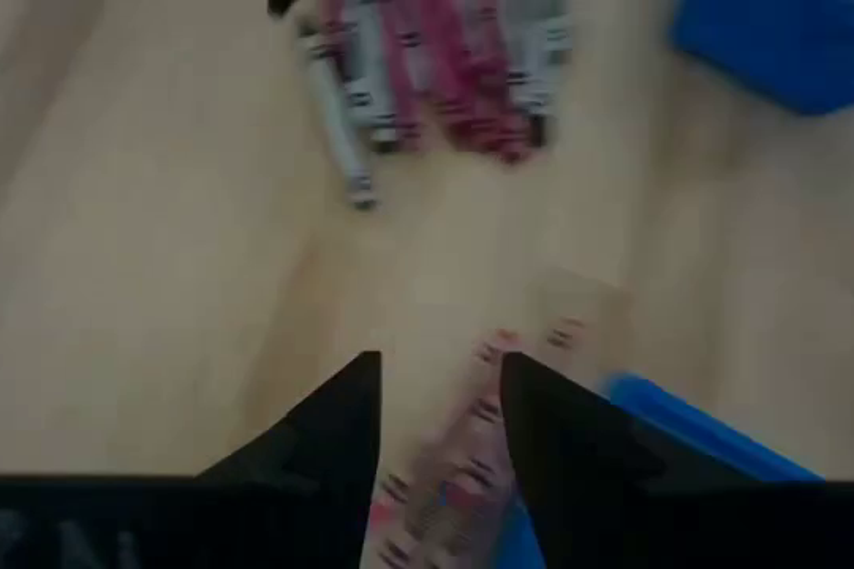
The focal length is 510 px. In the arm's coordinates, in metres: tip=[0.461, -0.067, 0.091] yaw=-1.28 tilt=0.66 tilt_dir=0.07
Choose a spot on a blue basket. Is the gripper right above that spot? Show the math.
Blue basket: pixel (812, 49)
Where the gripper would land: (387, 405)
Offset right in the picture ≈ 0.179 m
Offset up in the picture ≈ 0.150 m
Picture right, in the arm's axes = (cos(yaw), sin(yaw)) = (cos(-1.28), sin(-1.28)) = (0.287, -0.958)
Picture up, in the arm's axes = (-sin(yaw), cos(yaw)) = (0.958, 0.287)
Move = offset right × picture right + offset up × picture up = 0.179 × (0.287, -0.958) + 0.150 × (0.958, 0.287) = (0.195, -0.128) m
New position = tip + move = (0.461, -0.067) + (0.195, -0.128) = (0.656, -0.195) m
Distance to move = √(0.195² + (-0.128)²) = 0.233 m
Lined up (within 0.02 m)? 0.233 ≥ 0.02, so no
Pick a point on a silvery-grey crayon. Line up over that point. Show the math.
Silvery-grey crayon: pixel (340, 131)
Where the gripper would land: (387, 405)
Offset right in the picture ≈ -0.022 m
Offset up in the picture ≈ 0.112 m
Picture right, in the arm's axes = (cos(yaw), sin(yaw)) = (cos(-1.28), sin(-1.28)) = (0.287, -0.958)
Picture up, in the arm's axes = (-sin(yaw), cos(yaw)) = (0.958, 0.287)
Move = offset right × picture right + offset up × picture up = -0.022 × (0.287, -0.958) + 0.112 × (0.958, 0.287) = (0.101, 0.053) m
New position = tip + move = (0.461, -0.067) + (0.101, 0.053) = (0.562, -0.014) m
Distance to move = √(0.101² + 0.053²) = 0.114 m
Lined up already (within 0.02 m)? 0.114 ≥ 0.02, so no
